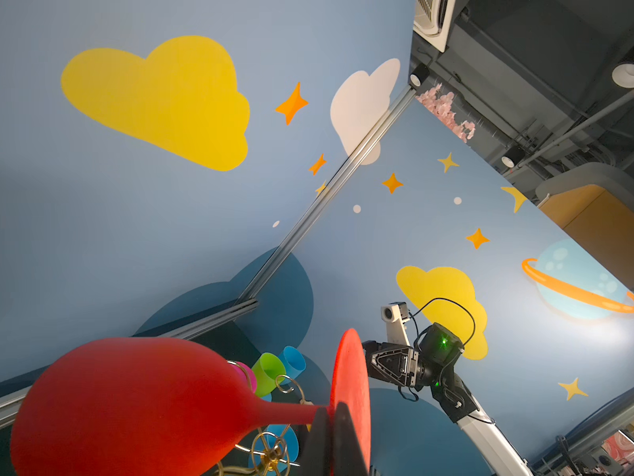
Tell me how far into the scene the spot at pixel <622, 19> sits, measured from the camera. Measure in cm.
195.7 centimeters
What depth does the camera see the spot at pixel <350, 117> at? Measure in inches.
25.8 inches
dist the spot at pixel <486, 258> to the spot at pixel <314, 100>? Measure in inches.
25.4 inches
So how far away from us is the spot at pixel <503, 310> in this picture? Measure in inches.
29.8 inches
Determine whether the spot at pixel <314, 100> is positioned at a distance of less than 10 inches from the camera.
No
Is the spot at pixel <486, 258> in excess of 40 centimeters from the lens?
Yes
